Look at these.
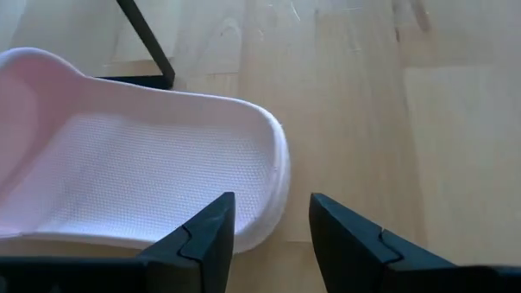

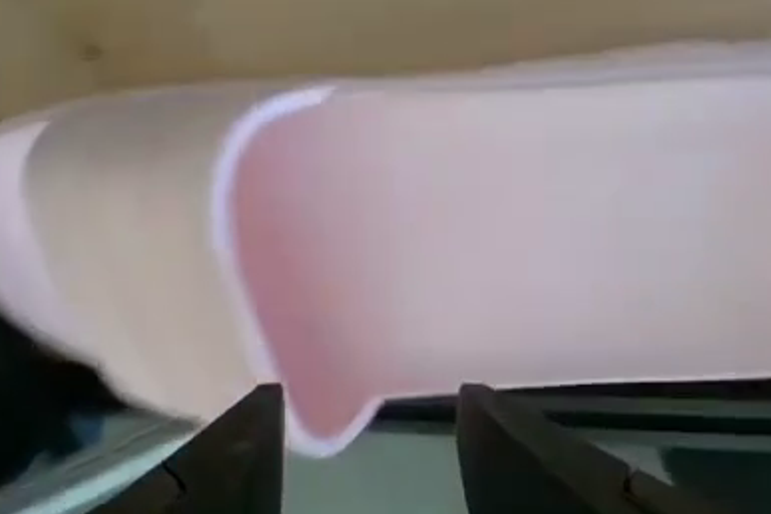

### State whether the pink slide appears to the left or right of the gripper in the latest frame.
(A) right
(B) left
A

